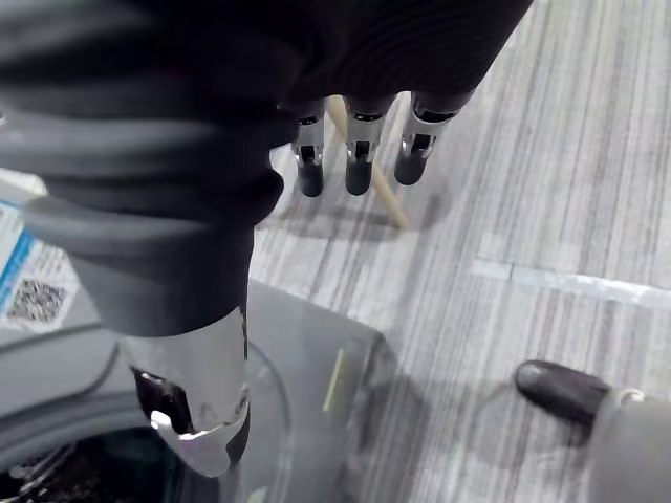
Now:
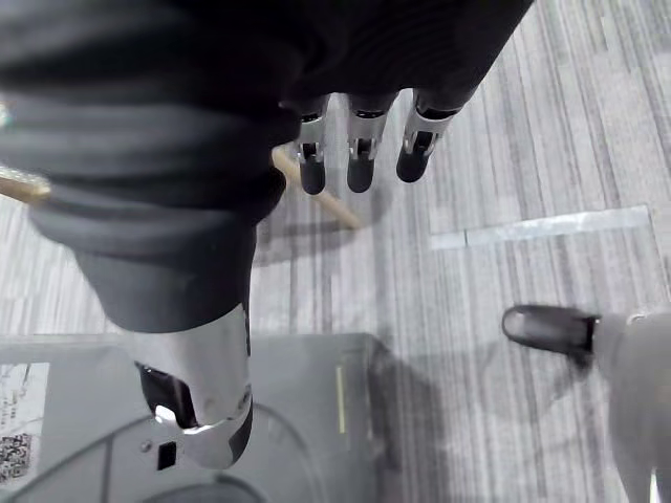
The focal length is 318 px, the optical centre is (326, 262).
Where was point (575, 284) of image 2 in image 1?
[609, 354]
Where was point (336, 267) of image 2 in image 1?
[369, 259]
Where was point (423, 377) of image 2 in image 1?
[419, 391]
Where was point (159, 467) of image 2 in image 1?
hidden
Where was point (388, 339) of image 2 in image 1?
[397, 343]
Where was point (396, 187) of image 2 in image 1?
[458, 201]
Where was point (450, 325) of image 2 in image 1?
[464, 351]
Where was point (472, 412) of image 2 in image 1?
[456, 441]
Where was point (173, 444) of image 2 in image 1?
hidden
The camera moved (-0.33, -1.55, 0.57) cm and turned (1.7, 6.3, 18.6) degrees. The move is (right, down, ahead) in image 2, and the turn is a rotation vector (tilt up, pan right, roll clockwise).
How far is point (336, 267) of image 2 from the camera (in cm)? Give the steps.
Match in image 1: (369, 259)
Lens distortion: small
With the camera's turn undone = (369, 259) rotated by (-1.7, -6.3, -18.6) degrees = (333, 260)
Parallax in y = 260 − 267 = -7 px, too small to triangulate
Depth ≈ 67.1 cm
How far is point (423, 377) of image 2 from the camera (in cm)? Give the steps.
Match in image 1: (419, 391)
Lens distortion: small
With the camera's turn undone = (419, 391) rotated by (-1.7, -6.3, -18.6) degrees = (420, 367)
Parallax in y = 367 − 377 = -10 px
Pixels from centre = 367 − 262 = 105 px
Depth = (focal length × move down − pixels from centre × move ahead) / parallax = (318 × (-1.55) − 105 × 0.57) / (-10) = (-492.9 − 59.85) / (-10) = -552.75 / (-10) = 55.3 cm
